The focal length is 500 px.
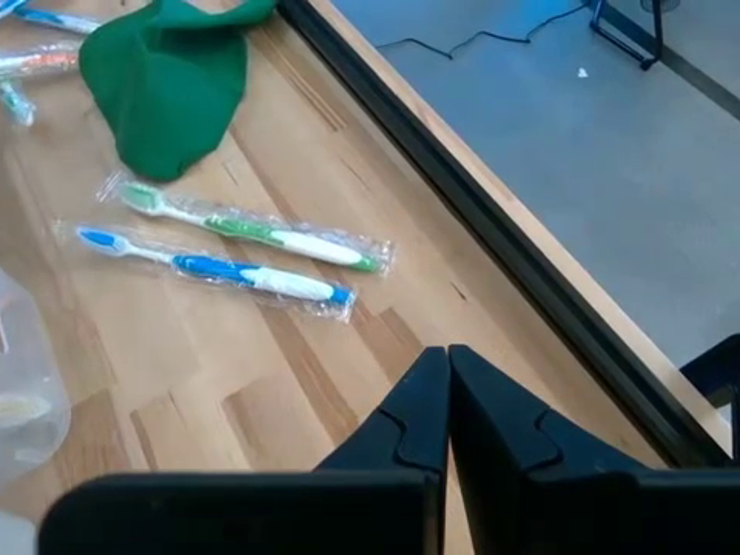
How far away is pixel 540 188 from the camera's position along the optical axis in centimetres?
139.3

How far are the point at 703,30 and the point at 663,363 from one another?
6.415ft

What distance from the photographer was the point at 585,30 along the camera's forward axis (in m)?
1.697

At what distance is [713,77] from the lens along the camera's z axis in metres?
1.547

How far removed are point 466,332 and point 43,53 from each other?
1.375 feet

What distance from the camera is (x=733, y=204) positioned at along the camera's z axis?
51.84 inches

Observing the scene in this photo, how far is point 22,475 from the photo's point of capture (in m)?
0.280

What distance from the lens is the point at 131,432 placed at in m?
0.286

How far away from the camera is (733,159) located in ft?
4.550

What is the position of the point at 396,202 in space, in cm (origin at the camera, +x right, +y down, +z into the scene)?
(1.9, -5.1, 34.2)

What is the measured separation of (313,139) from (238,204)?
0.076 metres

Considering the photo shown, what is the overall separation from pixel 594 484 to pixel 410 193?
1.031 ft

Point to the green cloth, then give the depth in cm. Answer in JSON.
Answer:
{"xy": [174, 85], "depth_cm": 36.8}

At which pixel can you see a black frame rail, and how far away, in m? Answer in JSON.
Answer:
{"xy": [521, 264], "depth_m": 0.298}

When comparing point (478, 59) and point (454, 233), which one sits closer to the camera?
point (454, 233)

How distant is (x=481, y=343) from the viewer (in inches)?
11.40

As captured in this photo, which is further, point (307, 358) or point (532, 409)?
point (307, 358)

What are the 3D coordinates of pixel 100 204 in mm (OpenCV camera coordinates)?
(-190, -52, 365)
